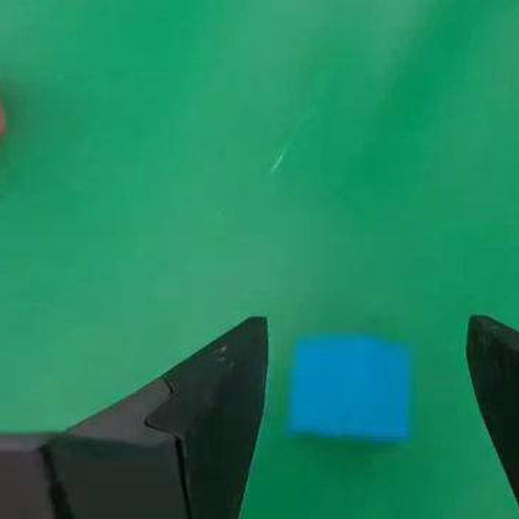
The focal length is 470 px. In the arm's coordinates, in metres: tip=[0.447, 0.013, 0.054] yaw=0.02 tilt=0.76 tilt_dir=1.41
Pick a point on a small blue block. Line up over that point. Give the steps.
Small blue block: at (351, 387)
Going straight down, the gripper lands at: (339, 368)
Offset right in the picture: about 0.004 m
Offset up in the picture: about -0.005 m
Picture right, in the arm's axes = (cos(yaw), sin(yaw)) = (cos(0.02), sin(0.02)) = (1.000, 0.020)
Picture up, in the arm's axes = (-sin(yaw), cos(yaw)) = (-0.020, 1.000)
Move = offset right * picture right + offset up * picture up = 0.004 * (1.000, 0.020) + (-0.005) * (-0.020, 1.000) = (0.004, -0.005) m
New position = tip + move = (0.447, 0.013) + (0.004, -0.005) = (0.451, 0.008) m
Length of the move = sqrt(0.004^2 + (-0.005)^2) = 0.006 m
Already lined up (within 0.02 m)? 0.006 < 0.02, so yes
